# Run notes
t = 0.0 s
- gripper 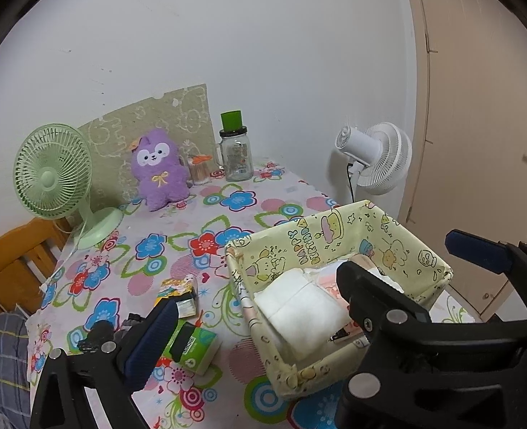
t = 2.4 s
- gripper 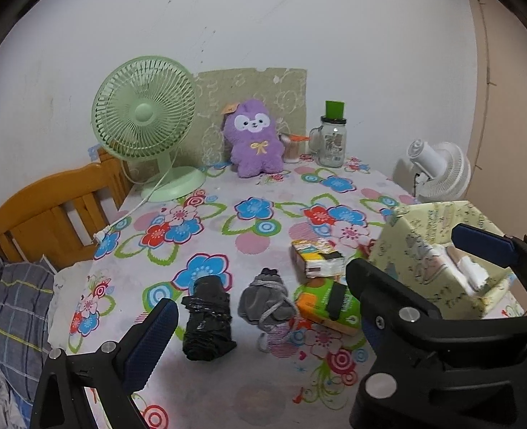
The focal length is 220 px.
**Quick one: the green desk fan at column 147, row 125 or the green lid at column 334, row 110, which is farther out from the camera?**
green lid

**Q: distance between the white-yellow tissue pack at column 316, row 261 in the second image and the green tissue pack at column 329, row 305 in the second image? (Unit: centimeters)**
5.3

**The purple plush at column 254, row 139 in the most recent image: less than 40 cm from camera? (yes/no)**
No.

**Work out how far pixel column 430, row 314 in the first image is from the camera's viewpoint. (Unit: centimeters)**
20.8

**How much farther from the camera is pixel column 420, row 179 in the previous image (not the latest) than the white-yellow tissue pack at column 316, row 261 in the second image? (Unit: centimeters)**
76.4

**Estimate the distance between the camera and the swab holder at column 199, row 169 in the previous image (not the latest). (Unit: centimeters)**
58.5

